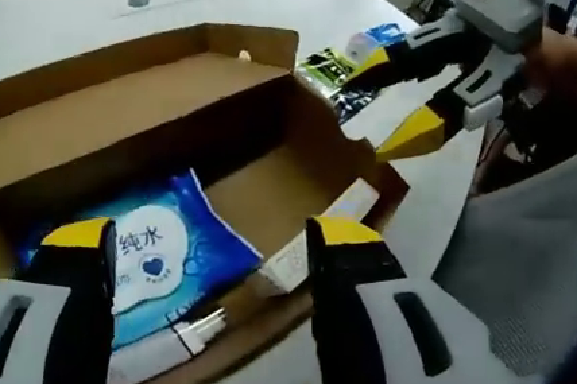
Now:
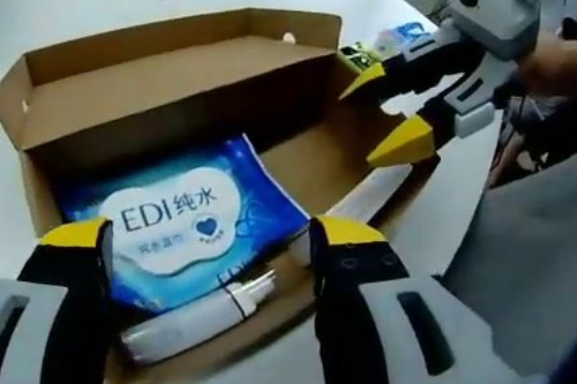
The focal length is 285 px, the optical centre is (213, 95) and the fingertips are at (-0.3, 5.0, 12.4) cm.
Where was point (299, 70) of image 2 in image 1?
[252, 95]
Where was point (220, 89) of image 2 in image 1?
[172, 121]
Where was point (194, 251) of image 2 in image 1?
[142, 291]
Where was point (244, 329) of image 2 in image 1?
[192, 367]
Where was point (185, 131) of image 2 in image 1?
[131, 167]
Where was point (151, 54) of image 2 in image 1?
[103, 80]
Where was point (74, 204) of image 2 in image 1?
[27, 244]
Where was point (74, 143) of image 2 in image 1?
[22, 187]
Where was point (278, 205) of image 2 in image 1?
[226, 243]
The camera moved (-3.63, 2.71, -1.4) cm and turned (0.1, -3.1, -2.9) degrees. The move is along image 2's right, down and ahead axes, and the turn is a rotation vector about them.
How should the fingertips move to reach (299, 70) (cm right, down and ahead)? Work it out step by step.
Match in image 1: (252, 95)
Lens distortion: too large to triangulate
Depth ≈ 25.3 cm
Right of the camera ≈ 8.0 cm
Down from the camera ≈ -2.3 cm
From the fingertips = (right, down, depth) − fingertips = (8.0, -2.3, 25.3) − (-0.3, 5.0, 12.4) = (8.3, -7.3, 12.9) cm
Between the fingers? no
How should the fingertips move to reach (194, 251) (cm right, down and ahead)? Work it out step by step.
Match in image 1: (142, 291)
Lens distortion: too large to triangulate
Depth ≈ 18.4 cm
Right of the camera ≈ -1.3 cm
Down from the camera ≈ 11.3 cm
From the fingertips = (right, down, depth) − fingertips = (-1.3, 11.3, 18.4) − (-0.3, 5.0, 12.4) = (-1.0, 6.3, 6.0) cm
Between the fingers? no
